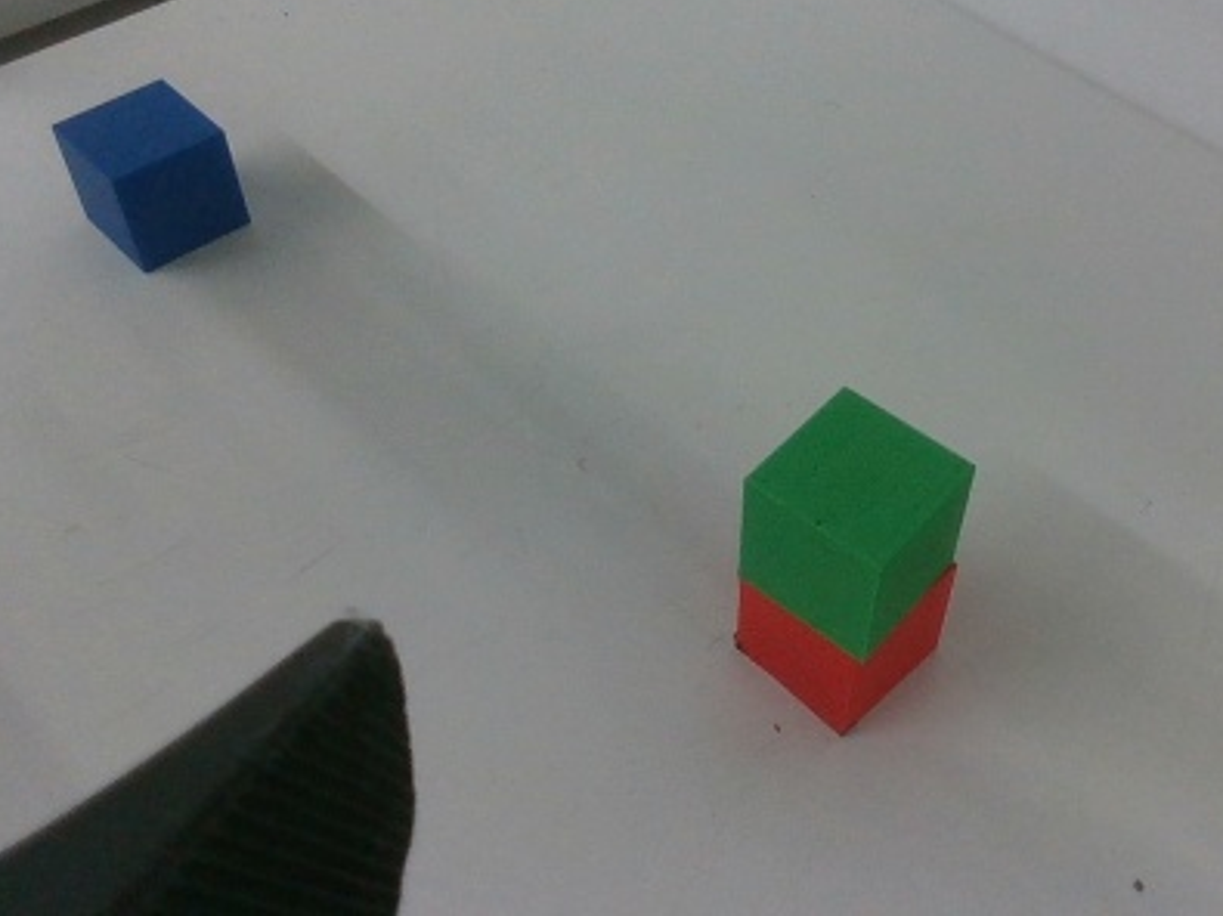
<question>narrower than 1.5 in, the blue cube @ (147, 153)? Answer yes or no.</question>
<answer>No</answer>
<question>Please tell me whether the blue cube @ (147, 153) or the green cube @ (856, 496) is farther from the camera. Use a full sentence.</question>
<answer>Checking the blue cube @ (147, 153) against the green cube @ (856, 496), the farther from the camera turns out to be the blue cube.</answer>
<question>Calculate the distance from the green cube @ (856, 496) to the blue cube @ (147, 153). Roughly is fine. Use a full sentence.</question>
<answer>As the crow flies, the green cube @ (856, 496) to the blue cube @ (147, 153) is 36 cm.</answer>
